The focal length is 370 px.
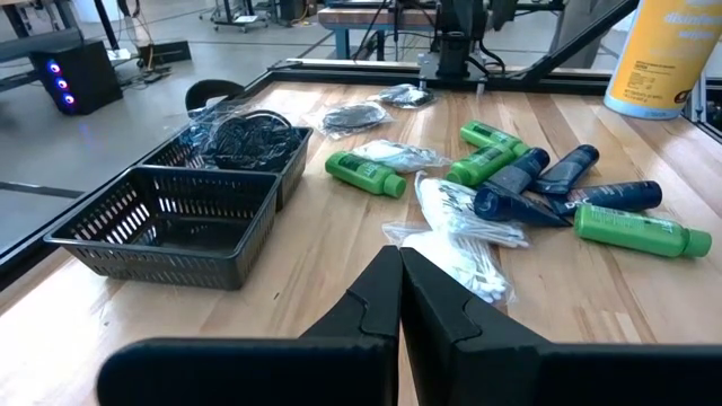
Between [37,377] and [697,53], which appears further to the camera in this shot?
[697,53]

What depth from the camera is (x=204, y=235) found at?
369mm

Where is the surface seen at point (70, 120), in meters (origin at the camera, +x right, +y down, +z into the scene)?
(-2.598, -0.758, 3.203)

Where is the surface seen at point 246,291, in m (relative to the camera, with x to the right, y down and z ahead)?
(-0.097, 0.072, 0.304)

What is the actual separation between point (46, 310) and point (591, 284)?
1.459ft

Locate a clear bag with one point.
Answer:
[244, 134]

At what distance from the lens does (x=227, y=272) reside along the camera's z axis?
0.929 feet

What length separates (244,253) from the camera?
28.9cm

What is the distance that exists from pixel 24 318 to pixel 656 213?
58.8 centimetres

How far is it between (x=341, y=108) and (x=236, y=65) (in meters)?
4.283

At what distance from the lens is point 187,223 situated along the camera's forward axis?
382 millimetres

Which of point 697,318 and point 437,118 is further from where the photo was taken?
point 437,118

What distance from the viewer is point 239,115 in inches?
16.59

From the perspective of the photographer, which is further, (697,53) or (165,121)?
(165,121)

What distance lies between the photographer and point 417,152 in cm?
46.0

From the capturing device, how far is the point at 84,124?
3.125m

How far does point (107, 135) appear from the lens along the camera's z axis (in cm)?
291.9

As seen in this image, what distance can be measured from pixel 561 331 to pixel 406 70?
64.1cm
